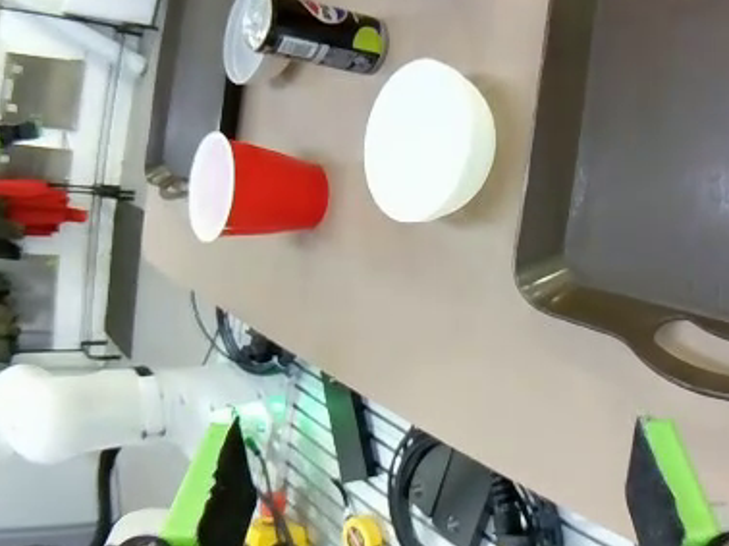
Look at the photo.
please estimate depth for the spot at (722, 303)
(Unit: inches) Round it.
Roughly 13 inches.
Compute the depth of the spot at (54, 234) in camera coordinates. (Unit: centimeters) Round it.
I'd estimate 405 centimeters.
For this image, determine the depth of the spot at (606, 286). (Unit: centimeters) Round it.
Its depth is about 39 centimeters.
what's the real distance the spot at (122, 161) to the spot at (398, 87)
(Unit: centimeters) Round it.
Around 399 centimeters.
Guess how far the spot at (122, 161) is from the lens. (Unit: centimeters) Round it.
The spot at (122, 161) sits about 413 centimeters away.
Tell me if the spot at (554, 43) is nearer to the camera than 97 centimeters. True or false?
True
